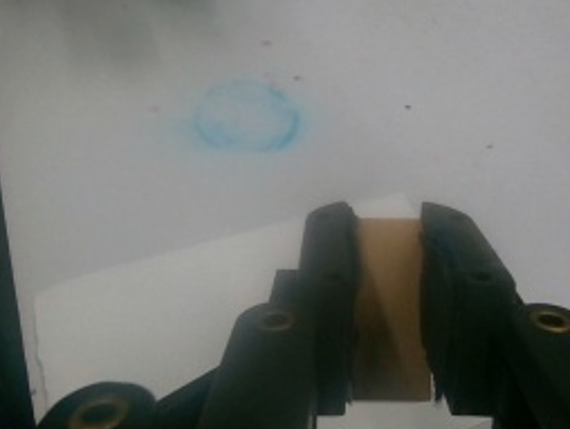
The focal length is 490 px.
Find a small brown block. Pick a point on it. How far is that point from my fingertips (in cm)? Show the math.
Where the fingertips would meet: at (383, 268), depth ≈ 11.2 cm
Small brown block: at (387, 304), depth ≈ 9.6 cm
Forward = object depth − fingertip depth = 9.6 − 11.2 = -1.6 cm
Right of the fingertips ≈ 0.0 cm
Down from the fingertips ≈ 0.6 cm
Total distance = √(forward² + right² + down²) = √((-1.6)² + 0.0² + 0.6²) = 1.7 cm
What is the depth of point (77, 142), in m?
0.209
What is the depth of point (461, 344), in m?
0.080
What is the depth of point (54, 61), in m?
0.230
